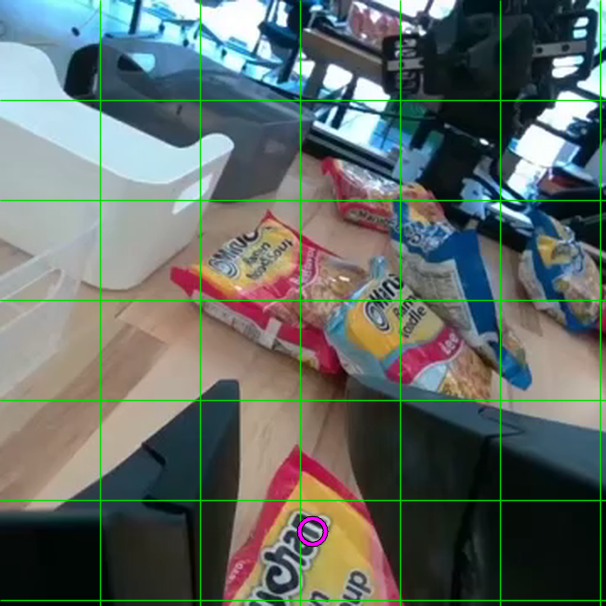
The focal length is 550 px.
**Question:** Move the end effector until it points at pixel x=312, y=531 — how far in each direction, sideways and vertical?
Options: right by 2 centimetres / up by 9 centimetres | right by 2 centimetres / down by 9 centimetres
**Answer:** right by 2 centimetres / down by 9 centimetres

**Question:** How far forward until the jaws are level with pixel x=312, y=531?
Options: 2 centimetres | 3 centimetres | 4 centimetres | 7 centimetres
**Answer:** 7 centimetres

